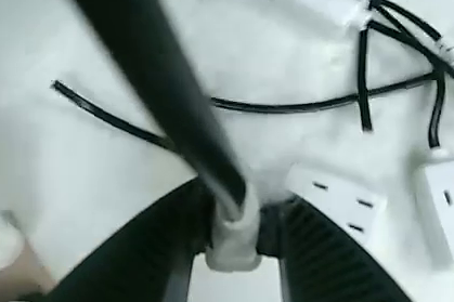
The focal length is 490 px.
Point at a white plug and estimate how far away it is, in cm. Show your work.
Pixel: (352, 205)
Opposite edges: (291, 170), (373, 220)
Size in the image = √((373 − 291)² + (220 − 170)²) = 96 px
True size ≈ 4.8 cm
Distance = focal length × true size ÷ size in the image = 490 × 4.8 ÷ 96 = 24.5 cm
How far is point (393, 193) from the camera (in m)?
0.249
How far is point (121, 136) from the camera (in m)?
0.278
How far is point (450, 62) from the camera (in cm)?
27.4
